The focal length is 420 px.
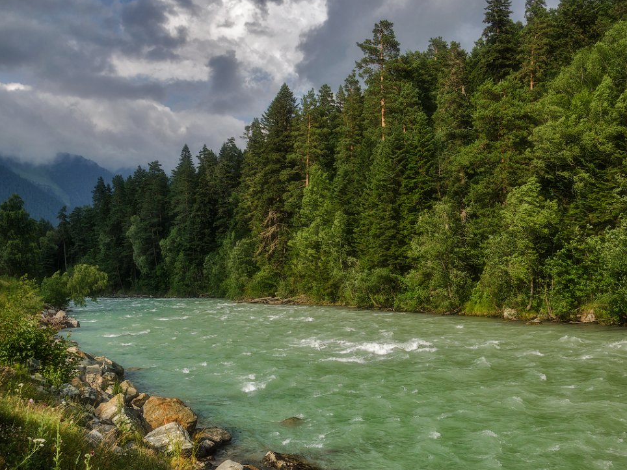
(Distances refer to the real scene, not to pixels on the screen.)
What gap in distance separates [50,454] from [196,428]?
5.48 m

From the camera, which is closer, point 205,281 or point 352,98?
point 352,98

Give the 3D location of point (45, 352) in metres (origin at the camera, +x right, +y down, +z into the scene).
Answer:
(-6.95, 3.05, 10.79)

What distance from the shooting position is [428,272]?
36.7 m

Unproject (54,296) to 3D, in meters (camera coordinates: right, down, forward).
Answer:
(-29.11, 6.89, 46.92)

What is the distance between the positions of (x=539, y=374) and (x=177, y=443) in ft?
41.7

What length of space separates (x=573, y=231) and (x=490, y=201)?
7.71 metres

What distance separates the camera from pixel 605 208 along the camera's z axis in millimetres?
28244

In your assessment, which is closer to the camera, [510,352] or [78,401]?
[78,401]

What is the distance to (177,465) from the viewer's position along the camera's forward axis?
7838 millimetres

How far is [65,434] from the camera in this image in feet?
21.4

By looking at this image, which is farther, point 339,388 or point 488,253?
point 488,253

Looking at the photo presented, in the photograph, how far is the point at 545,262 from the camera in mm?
30040

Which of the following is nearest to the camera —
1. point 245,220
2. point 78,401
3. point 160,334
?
point 78,401

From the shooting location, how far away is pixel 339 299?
48.2 metres

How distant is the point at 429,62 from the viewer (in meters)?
69.8

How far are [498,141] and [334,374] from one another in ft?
91.8

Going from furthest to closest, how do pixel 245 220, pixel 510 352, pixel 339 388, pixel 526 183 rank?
pixel 245 220
pixel 526 183
pixel 510 352
pixel 339 388

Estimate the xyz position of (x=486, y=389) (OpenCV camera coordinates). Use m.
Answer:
(5.64, 5.06, 13.51)

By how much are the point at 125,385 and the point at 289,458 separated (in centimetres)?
709

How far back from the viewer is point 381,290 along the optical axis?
4189 centimetres

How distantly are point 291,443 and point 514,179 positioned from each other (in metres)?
30.7

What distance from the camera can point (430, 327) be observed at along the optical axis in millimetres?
27172
